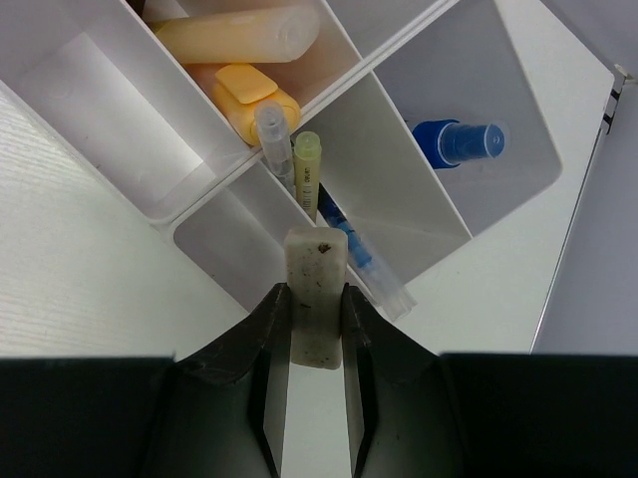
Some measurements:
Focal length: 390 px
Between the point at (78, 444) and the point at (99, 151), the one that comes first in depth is the point at (78, 444).
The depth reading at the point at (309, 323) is 13.8 cm.
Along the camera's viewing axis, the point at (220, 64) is 16.3 cm out.
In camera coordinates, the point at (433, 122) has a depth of 17.6 cm.
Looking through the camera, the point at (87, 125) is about 20.3 cm away.
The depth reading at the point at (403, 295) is 18.3 cm.
